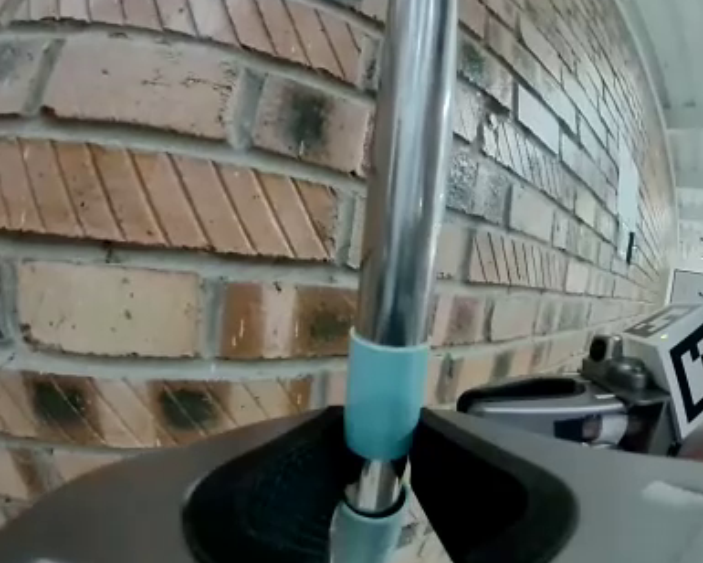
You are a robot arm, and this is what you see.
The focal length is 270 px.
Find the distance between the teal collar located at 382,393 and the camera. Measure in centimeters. 7.7
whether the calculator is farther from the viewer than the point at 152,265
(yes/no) no calculator visible
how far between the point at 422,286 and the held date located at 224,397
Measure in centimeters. can't see any held date
